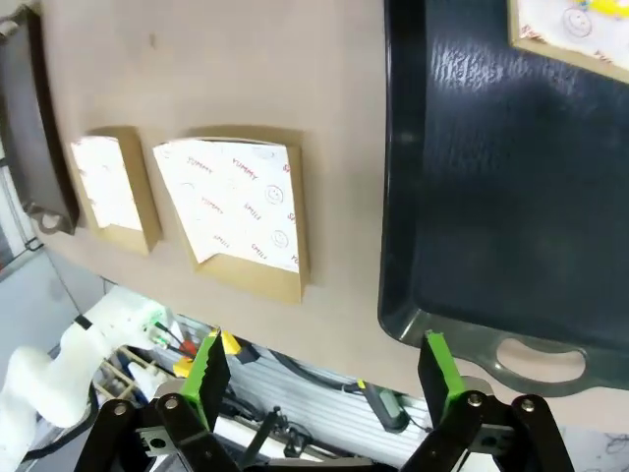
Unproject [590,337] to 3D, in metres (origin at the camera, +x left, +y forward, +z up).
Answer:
(-0.222, 0.220, -0.075)

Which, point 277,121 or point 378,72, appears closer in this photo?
point 378,72

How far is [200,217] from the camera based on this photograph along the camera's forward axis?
33.3cm

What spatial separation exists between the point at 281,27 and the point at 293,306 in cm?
25.7

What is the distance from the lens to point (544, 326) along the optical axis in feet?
0.775

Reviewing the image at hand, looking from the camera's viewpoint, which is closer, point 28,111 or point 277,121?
point 277,121

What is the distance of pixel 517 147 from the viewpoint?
188 mm

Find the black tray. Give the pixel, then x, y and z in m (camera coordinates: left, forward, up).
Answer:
(490, 217), at (-0.117, 0.218, 0.018)

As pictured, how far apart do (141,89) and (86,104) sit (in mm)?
121

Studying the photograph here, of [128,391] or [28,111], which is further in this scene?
[128,391]

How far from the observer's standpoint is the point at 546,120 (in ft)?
0.560

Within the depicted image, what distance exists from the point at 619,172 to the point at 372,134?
0.556ft

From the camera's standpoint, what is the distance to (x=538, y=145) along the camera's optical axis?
18.0cm

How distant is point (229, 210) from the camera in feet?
1.077

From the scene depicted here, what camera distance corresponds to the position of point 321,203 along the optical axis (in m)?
0.280

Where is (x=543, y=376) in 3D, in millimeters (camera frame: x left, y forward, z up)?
(-190, 240, -109)

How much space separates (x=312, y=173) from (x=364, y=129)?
0.057m

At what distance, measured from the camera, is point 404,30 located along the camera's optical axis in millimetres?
171
